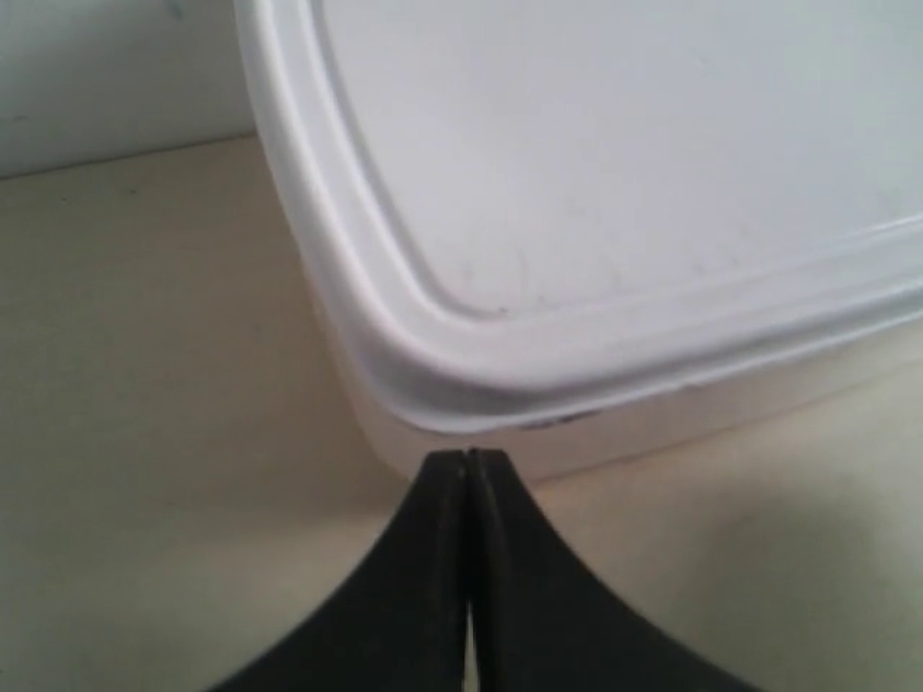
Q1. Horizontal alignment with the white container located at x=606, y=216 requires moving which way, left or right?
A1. right

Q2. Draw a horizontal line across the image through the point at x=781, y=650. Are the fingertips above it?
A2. yes

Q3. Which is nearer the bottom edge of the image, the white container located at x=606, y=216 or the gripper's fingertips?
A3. the gripper's fingertips

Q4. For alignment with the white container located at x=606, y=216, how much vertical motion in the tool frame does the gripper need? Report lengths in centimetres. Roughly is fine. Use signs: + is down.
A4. -4

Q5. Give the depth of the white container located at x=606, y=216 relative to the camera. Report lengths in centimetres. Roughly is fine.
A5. 13

